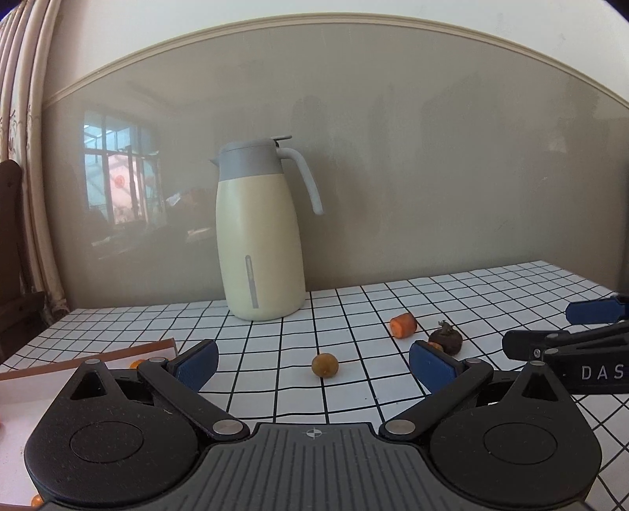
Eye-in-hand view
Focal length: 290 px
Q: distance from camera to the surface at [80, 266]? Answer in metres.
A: Around 0.544 m.
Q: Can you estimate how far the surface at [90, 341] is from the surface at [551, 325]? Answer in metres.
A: ~0.718 m
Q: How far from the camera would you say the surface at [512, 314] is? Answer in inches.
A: Approximately 14.3 in.
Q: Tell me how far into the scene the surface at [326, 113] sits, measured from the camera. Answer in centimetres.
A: I'd say 49.6 cm.
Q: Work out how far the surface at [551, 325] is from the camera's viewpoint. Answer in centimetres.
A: I'd say 30.9 cm.
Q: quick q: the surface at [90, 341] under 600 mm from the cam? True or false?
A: true
